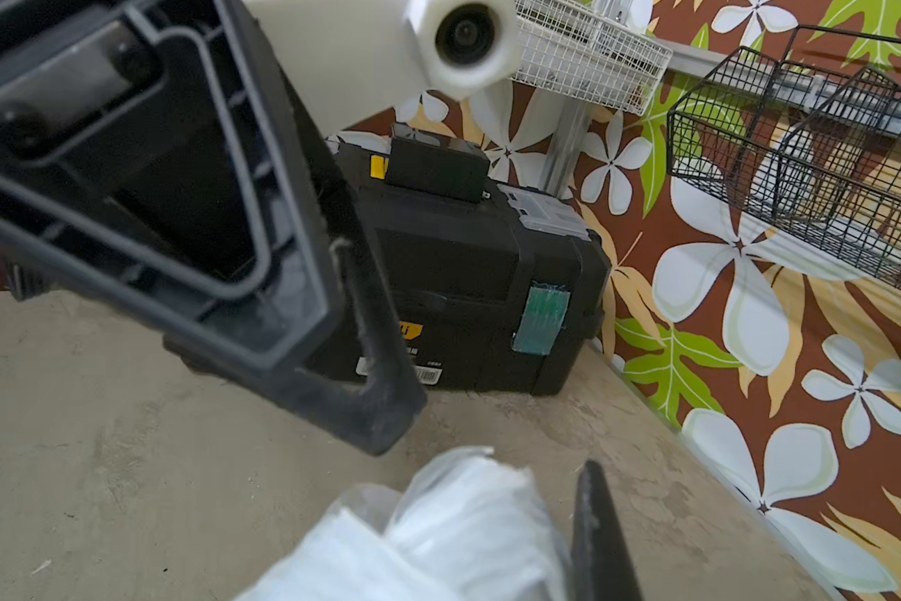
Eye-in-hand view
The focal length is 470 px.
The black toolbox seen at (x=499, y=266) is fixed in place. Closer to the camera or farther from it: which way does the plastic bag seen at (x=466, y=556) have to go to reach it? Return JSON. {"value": "farther"}
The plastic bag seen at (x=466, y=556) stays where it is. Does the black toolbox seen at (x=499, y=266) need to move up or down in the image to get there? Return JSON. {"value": "down"}
